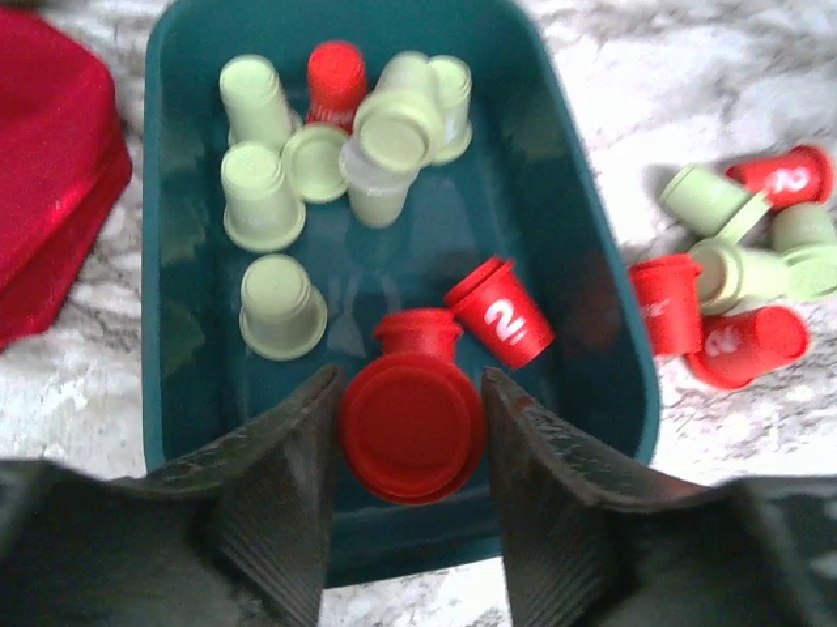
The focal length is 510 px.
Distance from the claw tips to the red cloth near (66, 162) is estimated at 19.2 cm.
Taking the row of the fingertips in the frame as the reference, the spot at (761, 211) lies above it.
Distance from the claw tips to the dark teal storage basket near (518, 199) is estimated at 13.3 cm.
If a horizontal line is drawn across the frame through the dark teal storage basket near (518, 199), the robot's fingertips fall below it.
